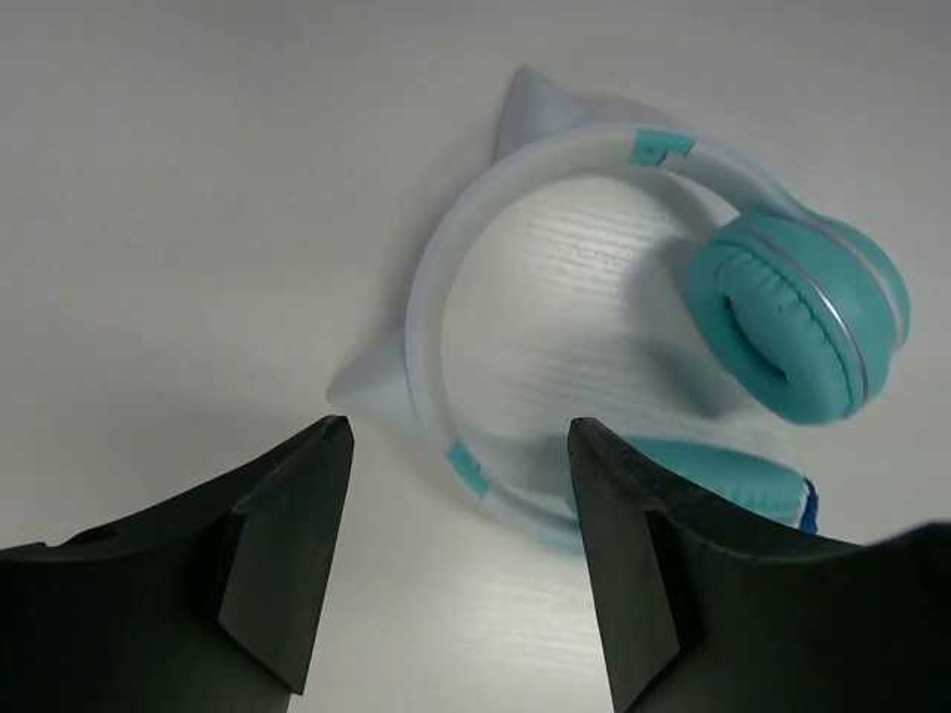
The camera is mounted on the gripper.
Q: fingers to the pointed cat ear seen at (540, 110) how far
Round it.
A: About 17 cm.
Q: fingers to the teal ear cup seen at (791, 312) how far
Round it.
A: About 13 cm.
